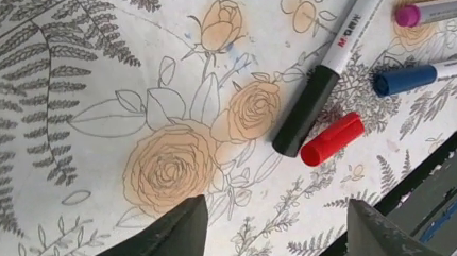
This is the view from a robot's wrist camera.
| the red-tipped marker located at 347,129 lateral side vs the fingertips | right |
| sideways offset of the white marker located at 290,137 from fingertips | right 0.6cm |
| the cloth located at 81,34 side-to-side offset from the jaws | left 5.7cm |
